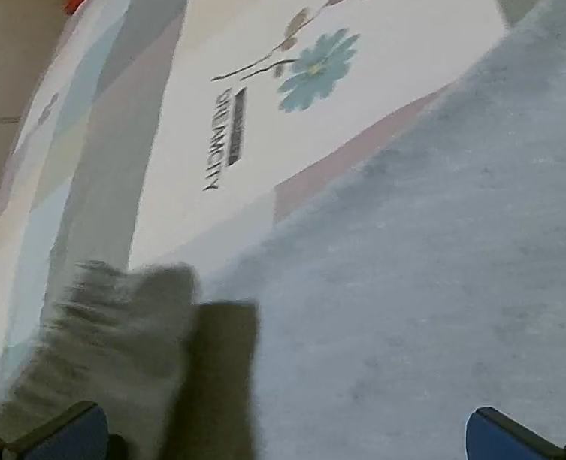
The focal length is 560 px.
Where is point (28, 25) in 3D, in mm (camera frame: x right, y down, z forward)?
(-1156, -958, 2275)

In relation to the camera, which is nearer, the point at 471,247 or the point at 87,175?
the point at 471,247

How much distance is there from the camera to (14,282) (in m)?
0.768

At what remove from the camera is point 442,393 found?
0.201 m

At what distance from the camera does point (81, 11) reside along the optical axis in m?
1.426

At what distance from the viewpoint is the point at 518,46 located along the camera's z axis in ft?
0.758

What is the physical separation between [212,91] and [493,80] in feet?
0.962

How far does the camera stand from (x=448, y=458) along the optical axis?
187 millimetres

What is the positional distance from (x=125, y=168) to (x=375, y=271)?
1.258 feet

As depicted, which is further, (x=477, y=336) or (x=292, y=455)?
(x=292, y=455)

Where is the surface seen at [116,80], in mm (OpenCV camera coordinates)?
(-234, -214, 752)

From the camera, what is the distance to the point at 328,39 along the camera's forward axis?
37.7 cm

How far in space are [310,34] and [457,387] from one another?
0.289m

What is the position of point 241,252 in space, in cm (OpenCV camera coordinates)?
(-2.5, 1.3, 33.6)

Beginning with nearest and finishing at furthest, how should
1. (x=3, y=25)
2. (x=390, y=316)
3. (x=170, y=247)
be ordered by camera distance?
(x=390, y=316) < (x=170, y=247) < (x=3, y=25)

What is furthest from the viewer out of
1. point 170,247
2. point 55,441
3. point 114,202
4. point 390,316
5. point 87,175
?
point 87,175

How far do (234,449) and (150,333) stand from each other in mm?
75

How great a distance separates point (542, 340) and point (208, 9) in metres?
0.517

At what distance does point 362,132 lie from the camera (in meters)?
0.309

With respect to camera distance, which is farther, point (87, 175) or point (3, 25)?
point (3, 25)

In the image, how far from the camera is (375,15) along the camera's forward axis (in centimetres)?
34.6

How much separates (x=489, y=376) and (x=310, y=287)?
0.112 m

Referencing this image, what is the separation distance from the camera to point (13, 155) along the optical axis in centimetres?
127.0
